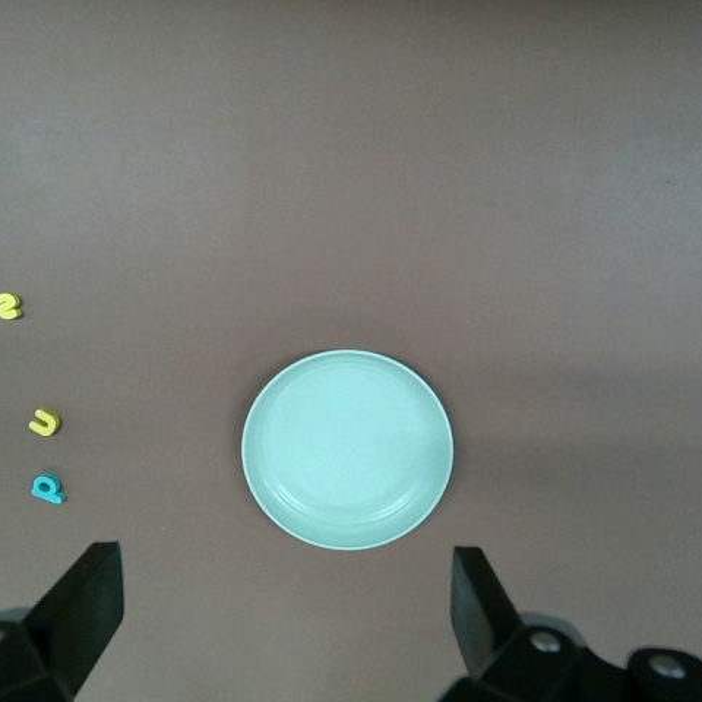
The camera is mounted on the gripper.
1. Estimate the left/right move needed to align the gripper with the green plate at (345,448). Answer in a sentence.
I need to move sideways to line up with the green plate at (345,448), and the move is 30 millimeters to the right.
2. How much further along its pointing direction must the tool tip go to reach the level of the green plate at (345,448)? Answer in a sentence.
In the gripper's forward direction, the gap from the tips to the green plate at (345,448) measures 380 millimeters.
